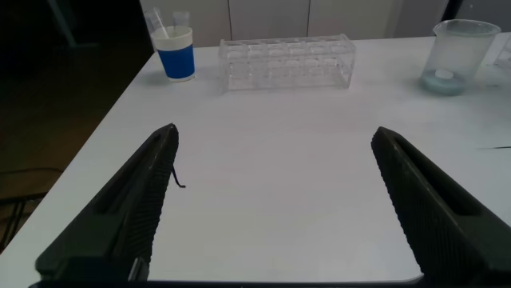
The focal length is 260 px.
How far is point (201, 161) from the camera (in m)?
0.354
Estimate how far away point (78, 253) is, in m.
0.061
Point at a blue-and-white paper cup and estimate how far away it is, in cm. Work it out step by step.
Position in the image: (174, 47)
Opposite edges: (171, 26), (174, 81)
Size in the image = √((174 − 171)² + (81 − 26)²) = 55 px
True size ≈ 10.7 cm
Depth = focal length × true size ÷ size in the image = 260 × 10.7 ÷ 55 = 50.6 cm
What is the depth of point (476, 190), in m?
0.295
